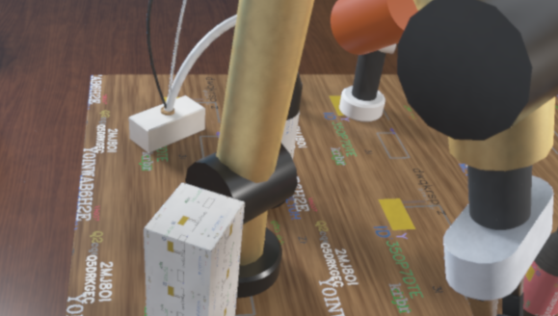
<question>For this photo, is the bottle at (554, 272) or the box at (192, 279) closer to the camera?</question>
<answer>The box.</answer>
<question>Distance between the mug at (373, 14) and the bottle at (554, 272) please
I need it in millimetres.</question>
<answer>366 millimeters.</answer>
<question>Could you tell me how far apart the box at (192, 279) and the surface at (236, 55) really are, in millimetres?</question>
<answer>216 millimeters.</answer>
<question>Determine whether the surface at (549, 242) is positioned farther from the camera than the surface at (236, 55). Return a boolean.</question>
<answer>True</answer>
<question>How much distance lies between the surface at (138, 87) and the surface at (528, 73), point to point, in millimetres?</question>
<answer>906 millimeters.</answer>
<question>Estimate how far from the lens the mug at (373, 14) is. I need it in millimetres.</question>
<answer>656 millimeters.</answer>
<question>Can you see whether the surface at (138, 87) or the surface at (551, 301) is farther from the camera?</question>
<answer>The surface at (138, 87).</answer>
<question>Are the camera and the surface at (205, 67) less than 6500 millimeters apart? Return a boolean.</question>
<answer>True</answer>
